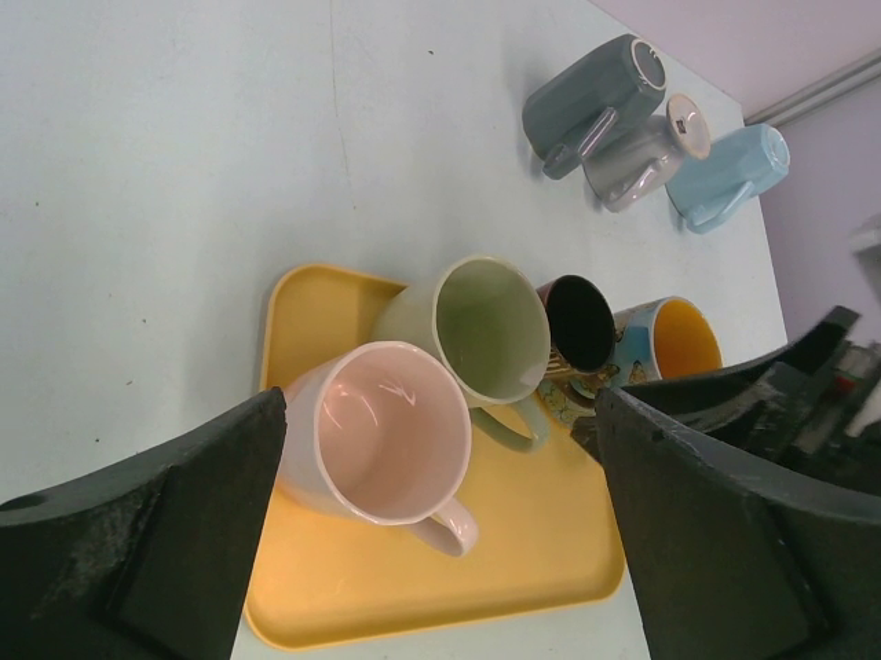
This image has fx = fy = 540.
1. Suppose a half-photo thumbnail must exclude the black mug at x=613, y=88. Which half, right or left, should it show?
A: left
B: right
A
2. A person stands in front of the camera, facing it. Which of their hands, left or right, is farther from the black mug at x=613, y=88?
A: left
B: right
B
